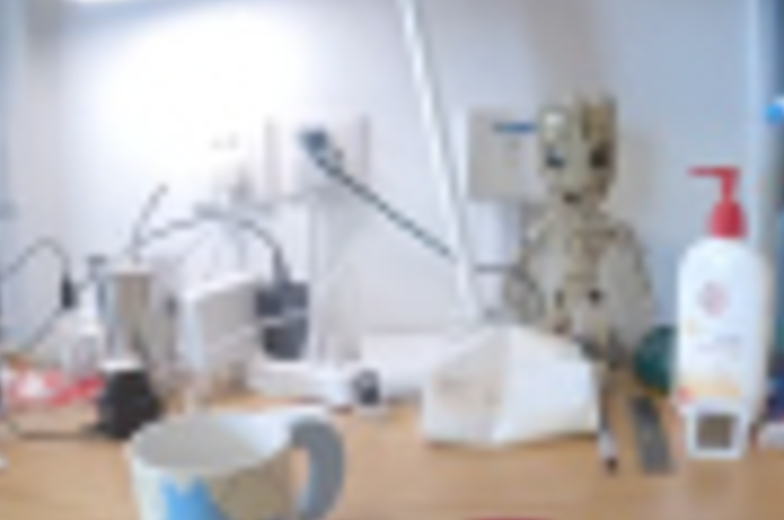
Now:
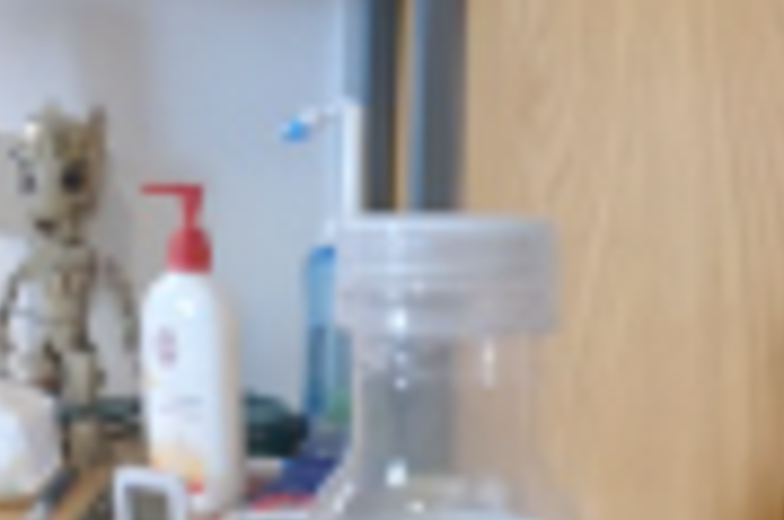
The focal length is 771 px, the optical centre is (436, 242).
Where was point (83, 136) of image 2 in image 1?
[601, 120]
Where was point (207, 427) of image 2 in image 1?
[746, 361]
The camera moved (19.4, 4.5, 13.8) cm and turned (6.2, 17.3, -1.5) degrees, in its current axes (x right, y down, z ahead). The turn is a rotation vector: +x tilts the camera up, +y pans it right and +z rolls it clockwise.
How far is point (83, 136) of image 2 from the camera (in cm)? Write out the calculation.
Same point in image 1: (601, 120)
Lens distortion: too large to triangulate
Depth by eye ≈ 49.3 cm
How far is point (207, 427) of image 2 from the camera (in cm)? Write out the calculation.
Same point in image 1: (746, 361)
Lens distortion: too large to triangulate
Depth by eye ≈ 43.2 cm
